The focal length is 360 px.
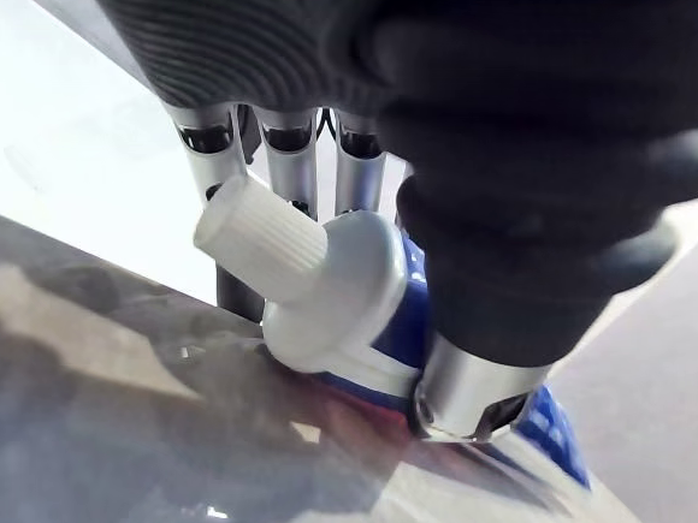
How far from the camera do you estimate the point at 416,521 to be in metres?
0.100

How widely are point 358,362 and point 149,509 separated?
45mm

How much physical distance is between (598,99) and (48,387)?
0.314 feet

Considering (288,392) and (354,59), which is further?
(288,392)

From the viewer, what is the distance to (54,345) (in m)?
0.073

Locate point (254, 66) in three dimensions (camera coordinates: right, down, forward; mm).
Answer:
(-17, -36, 70)

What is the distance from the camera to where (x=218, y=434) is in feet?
0.222

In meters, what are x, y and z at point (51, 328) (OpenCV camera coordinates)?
(-0.058, 0.013, 0.074)

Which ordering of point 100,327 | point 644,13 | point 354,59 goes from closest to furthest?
point 644,13 → point 354,59 → point 100,327

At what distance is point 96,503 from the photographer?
0.208 feet

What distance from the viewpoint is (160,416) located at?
0.064m

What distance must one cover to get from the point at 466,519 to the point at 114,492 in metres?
0.103

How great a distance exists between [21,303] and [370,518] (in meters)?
0.092

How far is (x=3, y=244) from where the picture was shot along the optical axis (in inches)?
3.21

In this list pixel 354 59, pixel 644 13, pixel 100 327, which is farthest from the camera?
pixel 100 327

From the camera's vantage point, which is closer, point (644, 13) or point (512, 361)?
point (644, 13)

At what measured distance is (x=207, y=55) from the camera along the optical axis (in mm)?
71

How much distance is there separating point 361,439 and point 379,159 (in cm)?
9.9

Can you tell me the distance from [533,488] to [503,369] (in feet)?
0.439

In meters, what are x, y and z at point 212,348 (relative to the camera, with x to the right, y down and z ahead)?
(-0.032, 0.021, 0.088)

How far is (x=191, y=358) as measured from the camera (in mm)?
74

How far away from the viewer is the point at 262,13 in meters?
0.057

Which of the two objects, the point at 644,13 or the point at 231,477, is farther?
the point at 231,477
